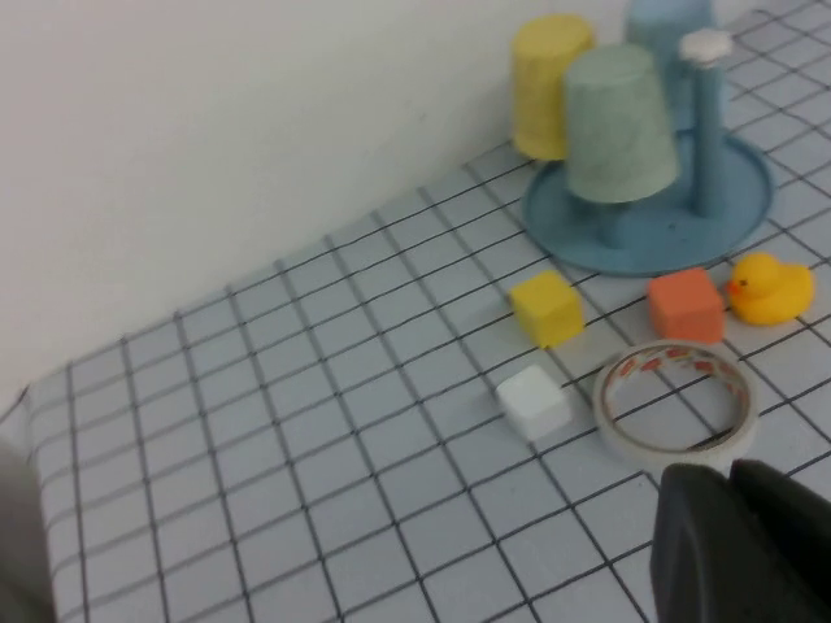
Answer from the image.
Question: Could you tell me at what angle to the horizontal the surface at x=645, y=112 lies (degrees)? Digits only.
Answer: 80

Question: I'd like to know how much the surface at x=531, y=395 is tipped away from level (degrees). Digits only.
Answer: 4

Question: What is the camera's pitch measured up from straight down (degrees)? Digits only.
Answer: 48

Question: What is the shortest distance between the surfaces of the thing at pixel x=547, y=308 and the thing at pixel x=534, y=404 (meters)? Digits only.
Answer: 0.04

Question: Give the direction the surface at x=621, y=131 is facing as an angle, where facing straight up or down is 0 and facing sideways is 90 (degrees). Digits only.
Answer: 82

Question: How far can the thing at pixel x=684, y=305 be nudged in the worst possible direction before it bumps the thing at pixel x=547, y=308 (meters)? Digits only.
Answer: 0.04

